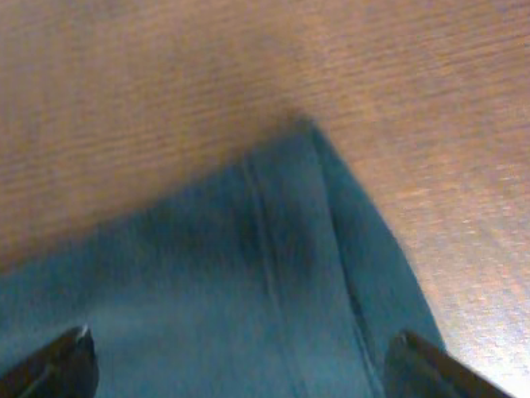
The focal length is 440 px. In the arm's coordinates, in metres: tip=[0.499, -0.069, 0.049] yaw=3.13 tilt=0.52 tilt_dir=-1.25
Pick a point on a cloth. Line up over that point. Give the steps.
Cloth: pixel (242, 292)
Spot straight below the gripper: (270, 302)
Error right in the image: about -0.009 m
Error up in the image: about 0.004 m
Image right, in the arm's axes = (cos(yaw), sin(yaw)) = (cos(3.13), sin(3.13)) = (-1.000, 0.012)
Image up, in the arm's axes = (-sin(yaw), cos(yaw)) = (-0.012, -1.000)
Move = error right * image right + error up * image up = -0.009 * (-1.000, 0.012) + 0.004 * (-0.012, -1.000) = (0.009, -0.004) m
Goal = tip + move = (0.499, -0.069) + (0.009, -0.004) = (0.508, -0.073) m
Length of the move = sqrt(0.009^2 + (-0.004)^2) = 0.010 m
Lined up already (within 0.02 m)? 0.010 < 0.02, so yes
